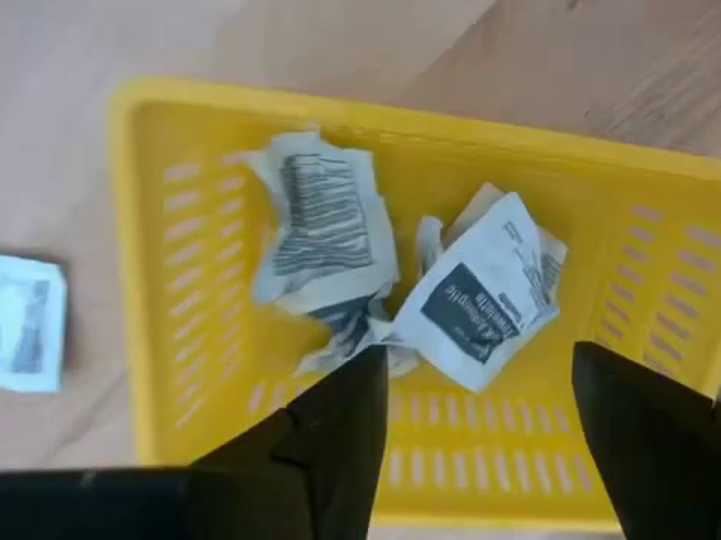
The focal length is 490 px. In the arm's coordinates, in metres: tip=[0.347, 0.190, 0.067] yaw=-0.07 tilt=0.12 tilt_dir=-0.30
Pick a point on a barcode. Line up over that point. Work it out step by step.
Barcode: at (326, 246)
Going straight down, the gripper lands at: (453, 297)
Error right in the picture ≈ -0.038 m
Error up in the picture ≈ 0.010 m
Picture right, in the arm's axes = (cos(yaw), sin(yaw)) = (cos(-0.07), sin(-0.07)) = (0.998, -0.070)
Picture up, in the arm's axes = (-sin(yaw), cos(yaw)) = (0.070, 0.998)
Move = error right · picture right + error up · picture up = -0.038 · (0.998, -0.070) + 0.010 · (0.070, 0.998) = (-0.037, 0.013) m
Target = tip + move = (0.347, 0.190) + (-0.037, 0.013) = (0.310, 0.203) m
Length of the move = √((-0.037)² + 0.013²) = 0.039 m
Already lined up (within 0.02 m)? 0.039 ≥ 0.02, so no
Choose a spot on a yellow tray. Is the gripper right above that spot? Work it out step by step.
Yellow tray: at (670, 219)
Going straight down, the gripper lands at: (453, 297)
Error right in the picture ≈ 0.067 m
Error up in the picture ≈ 0.020 m
Picture right, in the arm's axes = (cos(yaw), sin(yaw)) = (cos(-0.07), sin(-0.07)) = (0.998, -0.070)
Picture up, in the arm's axes = (-sin(yaw), cos(yaw)) = (0.070, 0.998)
Move = error right · picture right + error up · picture up = 0.067 · (0.998, -0.070) + 0.020 · (0.070, 0.998) = (0.068, 0.015) m
Target = tip + move = (0.347, 0.190) + (0.068, 0.015) = (0.415, 0.205) m
Length of the move = √(0.068² + 0.015²) = 0.070 m
Lined up (within 0.02 m)? 0.070 ≥ 0.02, so no
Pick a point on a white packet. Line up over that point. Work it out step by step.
White packet: at (5, 290)
Going straight down, the gripper lands at: (453, 297)
Error right in the picture ≈ -0.144 m
Error up in the picture ≈ -0.003 m
Picture right, in the arm's axes = (cos(yaw), sin(yaw)) = (cos(-0.07), sin(-0.07)) = (0.998, -0.070)
Picture up, in the arm's axes = (-sin(yaw), cos(yaw)) = (0.070, 0.998)
Move = error right · picture right + error up · picture up = -0.144 · (0.998, -0.070) + (-0.003) · (0.070, 0.998) = (-0.144, 0.007) m
Target = tip + move = (0.347, 0.190) + (-0.144, 0.007) = (0.203, 0.197) m
Length of the move = √((-0.144)² + 0.007²) = 0.144 m
Already lined up (within 0.02 m)? 0.144 ≥ 0.02, so no
